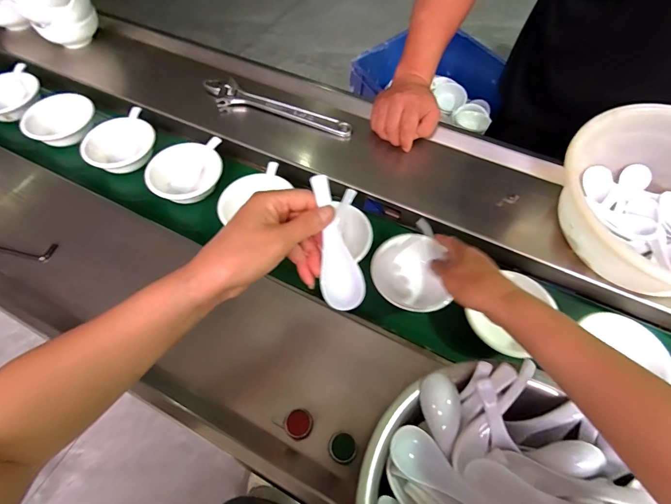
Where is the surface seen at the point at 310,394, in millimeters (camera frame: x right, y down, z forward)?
(-40, 228, 589)

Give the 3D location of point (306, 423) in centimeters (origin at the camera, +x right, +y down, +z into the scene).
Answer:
(-3.1, 18.5, 39.6)

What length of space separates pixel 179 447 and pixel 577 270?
123.2 centimetres

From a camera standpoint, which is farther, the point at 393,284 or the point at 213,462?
the point at 213,462

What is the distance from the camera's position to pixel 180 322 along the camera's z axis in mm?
290

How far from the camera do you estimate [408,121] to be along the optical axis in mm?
565

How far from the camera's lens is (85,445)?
46.79 inches

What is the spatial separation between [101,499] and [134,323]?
123.8 centimetres

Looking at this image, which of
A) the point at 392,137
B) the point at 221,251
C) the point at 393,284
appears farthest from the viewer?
the point at 392,137

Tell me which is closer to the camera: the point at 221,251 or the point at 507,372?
the point at 221,251

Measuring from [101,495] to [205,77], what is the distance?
1.253m

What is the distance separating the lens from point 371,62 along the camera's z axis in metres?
1.139

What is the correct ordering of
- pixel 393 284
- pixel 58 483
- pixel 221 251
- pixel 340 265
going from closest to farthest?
pixel 221 251, pixel 340 265, pixel 393 284, pixel 58 483

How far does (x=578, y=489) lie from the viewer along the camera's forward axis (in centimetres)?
30.3

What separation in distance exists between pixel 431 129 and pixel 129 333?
52.4 centimetres

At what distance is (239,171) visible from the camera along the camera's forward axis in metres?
0.598

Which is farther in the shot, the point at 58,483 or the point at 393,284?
the point at 58,483

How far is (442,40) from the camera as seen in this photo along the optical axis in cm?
59.8

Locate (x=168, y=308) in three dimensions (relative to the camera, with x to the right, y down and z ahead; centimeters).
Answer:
(-12.5, 4.2, 27.5)

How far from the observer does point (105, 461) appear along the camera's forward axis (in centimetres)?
117.6

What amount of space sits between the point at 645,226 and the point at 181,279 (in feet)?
1.893

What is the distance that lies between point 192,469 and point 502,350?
1140 millimetres

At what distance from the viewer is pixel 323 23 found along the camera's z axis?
2380 millimetres
